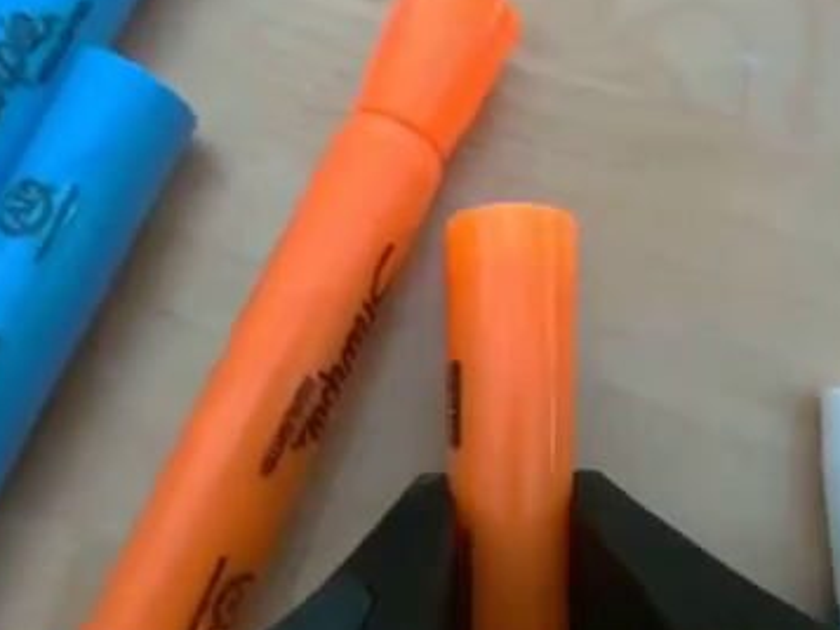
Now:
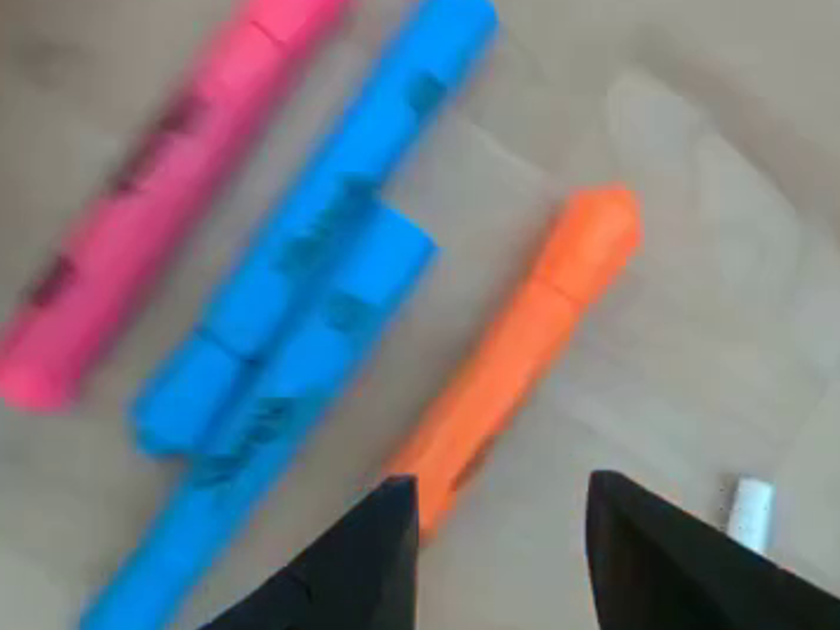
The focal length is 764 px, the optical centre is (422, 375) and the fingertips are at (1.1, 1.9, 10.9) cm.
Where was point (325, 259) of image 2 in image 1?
[4, 146]
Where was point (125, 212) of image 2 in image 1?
out of view
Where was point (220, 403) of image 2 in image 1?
out of view
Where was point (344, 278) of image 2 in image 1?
[30, 161]
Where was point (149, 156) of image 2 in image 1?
out of view
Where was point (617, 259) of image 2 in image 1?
[487, 55]
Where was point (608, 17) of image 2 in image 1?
out of view
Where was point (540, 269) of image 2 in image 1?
[361, 100]
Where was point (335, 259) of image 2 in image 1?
[20, 144]
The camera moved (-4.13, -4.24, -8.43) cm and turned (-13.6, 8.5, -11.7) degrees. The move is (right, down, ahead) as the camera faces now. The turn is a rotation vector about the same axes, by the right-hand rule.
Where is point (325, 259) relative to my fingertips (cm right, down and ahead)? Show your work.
In image 1: (4, 146)
Lens distortion: small
Without the rotation = (4, 146) rotated by (13.6, -8.5, 11.7) degrees = (-135, -227)
Shift in y = -227 − 259 = -486 px
Pixels from centre = -227 − 375 = -602 px
Depth = (focal length × move down − pixels from centre × move ahead) ÷ shift = (764 × (-4.24) − (-602) × (-8.43)) ÷ (-486) = (-3239.36 − 5074.86) ÷ (-486) = -8314.22 ÷ (-486) = 17.1 cm
Right of the camera = (x − centre x) × depth ÷ focal length = (325 − 422) × 17.1 ÷ 764 = -2.2 cm
Down from the camera = (y − centre y) × depth ÷ focal length = (259 − 375) × 17.1 ÷ 764 = -2.6 cm
Offset = (right, down, depth) − fingertips = (-2.2, -2.6, 17.1) − (1.1, 1.9, 10.9) = (-3.3, -4.5, 6.2) cm
Between the fingers? no
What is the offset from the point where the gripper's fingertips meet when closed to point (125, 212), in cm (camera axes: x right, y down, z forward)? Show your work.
In image 1: out of view, so can't triangulate
Depth ≈ 16.2 cm
Right of the camera = (x − centre x) × depth ÷ focal length = (125 − 422) × 16.2 ÷ 764 = -6.3 cm
Down from the camera = (y − centre y) × depth ÷ focal length = (212 − 375) × 16.2 ÷ 764 = -3.5 cm
Offset = (right, down, depth) − fingertips = (-6.3, -3.5, 16.2) − (1.1, 1.9, 10.9) = (-7.4, -5.4, 5.3) cm
Between the fingers? no
